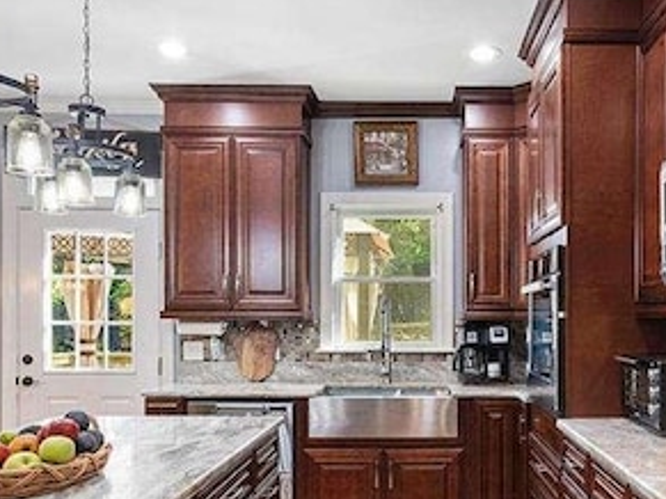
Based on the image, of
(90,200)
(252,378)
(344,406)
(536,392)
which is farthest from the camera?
(252,378)

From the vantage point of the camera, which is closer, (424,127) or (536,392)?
(536,392)

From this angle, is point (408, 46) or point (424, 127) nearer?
point (408, 46)

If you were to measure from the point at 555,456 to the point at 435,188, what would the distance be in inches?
90.6

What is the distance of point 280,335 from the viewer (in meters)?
4.84

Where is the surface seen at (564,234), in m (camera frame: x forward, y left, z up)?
(2.94, -0.97, 0.06)

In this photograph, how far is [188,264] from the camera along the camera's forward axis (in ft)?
14.9

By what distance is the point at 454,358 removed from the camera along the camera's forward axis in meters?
4.70

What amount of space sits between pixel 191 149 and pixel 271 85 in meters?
0.63

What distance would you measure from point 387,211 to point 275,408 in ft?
5.15

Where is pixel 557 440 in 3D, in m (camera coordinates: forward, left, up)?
(2.90, -0.95, -0.81)

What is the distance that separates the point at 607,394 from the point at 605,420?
0.39ft

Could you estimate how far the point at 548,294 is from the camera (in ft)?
10.4

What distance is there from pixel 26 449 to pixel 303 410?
7.85 feet

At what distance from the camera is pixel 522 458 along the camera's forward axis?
3.88 m

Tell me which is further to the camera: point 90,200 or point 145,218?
point 145,218

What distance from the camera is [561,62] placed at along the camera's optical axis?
3.02 meters

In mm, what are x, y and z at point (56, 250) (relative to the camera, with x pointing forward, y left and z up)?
(5093, 1818, -36)

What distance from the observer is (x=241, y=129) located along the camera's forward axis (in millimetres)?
4611

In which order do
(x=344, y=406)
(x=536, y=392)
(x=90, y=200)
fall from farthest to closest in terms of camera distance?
(x=344, y=406), (x=536, y=392), (x=90, y=200)

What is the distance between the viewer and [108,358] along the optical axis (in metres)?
4.96

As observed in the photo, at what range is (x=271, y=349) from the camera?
480cm

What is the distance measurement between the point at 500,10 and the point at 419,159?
151cm
